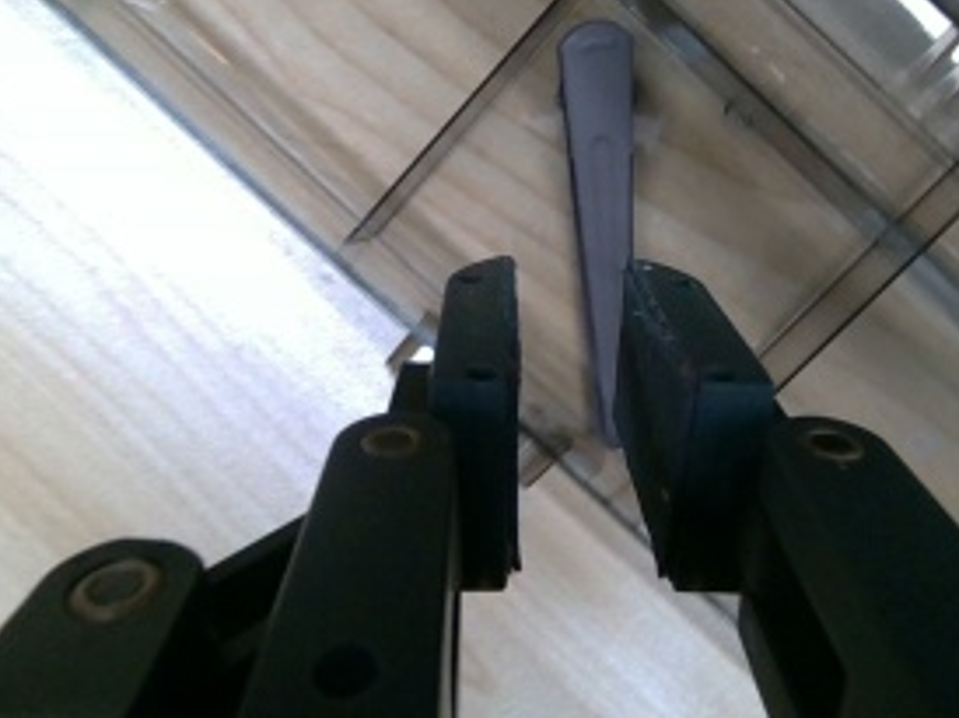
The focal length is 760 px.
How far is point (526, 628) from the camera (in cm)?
15.8
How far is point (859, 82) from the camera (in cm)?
14.0
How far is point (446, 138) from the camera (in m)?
0.15
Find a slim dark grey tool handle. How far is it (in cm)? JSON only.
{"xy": [596, 43], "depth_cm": 13.7}
